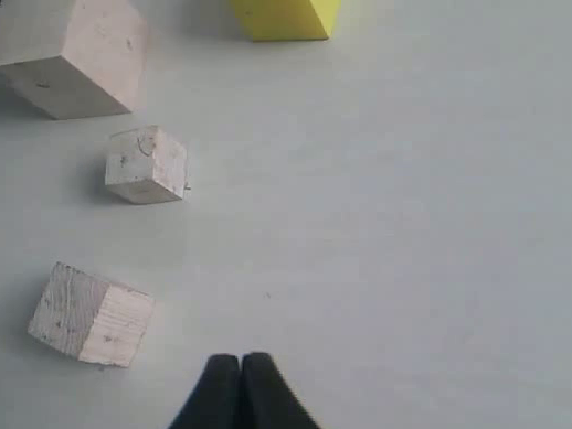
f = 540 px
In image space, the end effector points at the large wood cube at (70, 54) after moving up.
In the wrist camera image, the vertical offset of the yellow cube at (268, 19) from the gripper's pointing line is 86 millimeters up.
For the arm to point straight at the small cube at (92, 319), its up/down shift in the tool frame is 83 millimeters down.
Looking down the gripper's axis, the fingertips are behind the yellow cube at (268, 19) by 286 millimeters.
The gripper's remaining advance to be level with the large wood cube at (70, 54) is 282 millimeters.
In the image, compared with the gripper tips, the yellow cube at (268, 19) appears higher.
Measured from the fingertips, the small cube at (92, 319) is 224 millimeters away.
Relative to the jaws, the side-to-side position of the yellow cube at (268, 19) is 25 millimeters right.
